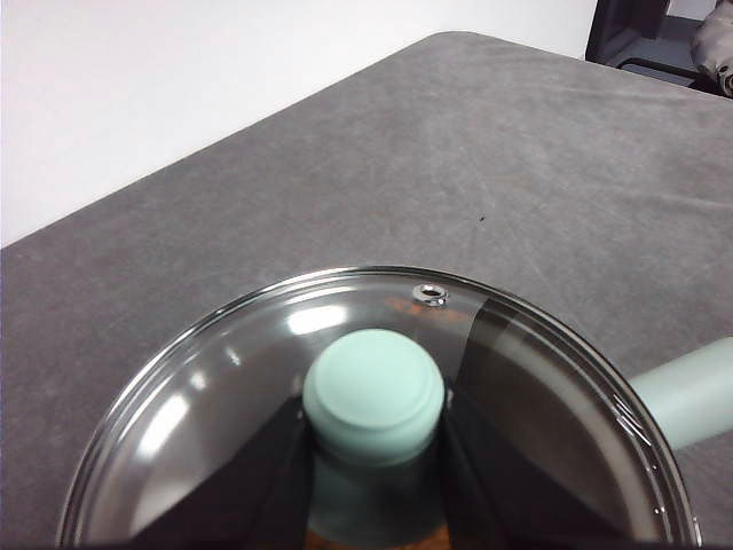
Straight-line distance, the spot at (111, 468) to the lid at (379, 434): 0.090 m.
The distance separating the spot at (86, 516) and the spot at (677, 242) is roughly 0.441 m.
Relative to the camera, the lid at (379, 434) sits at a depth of 0.102 m.
